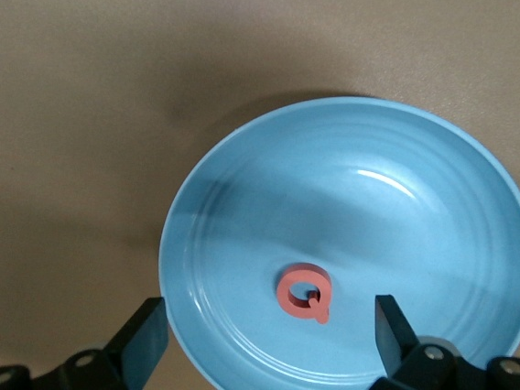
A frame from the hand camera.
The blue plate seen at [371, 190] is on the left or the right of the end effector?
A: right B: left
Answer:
A
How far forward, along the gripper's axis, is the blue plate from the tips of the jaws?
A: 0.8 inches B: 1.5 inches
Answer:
B
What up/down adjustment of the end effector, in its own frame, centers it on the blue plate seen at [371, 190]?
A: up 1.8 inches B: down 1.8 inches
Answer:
A
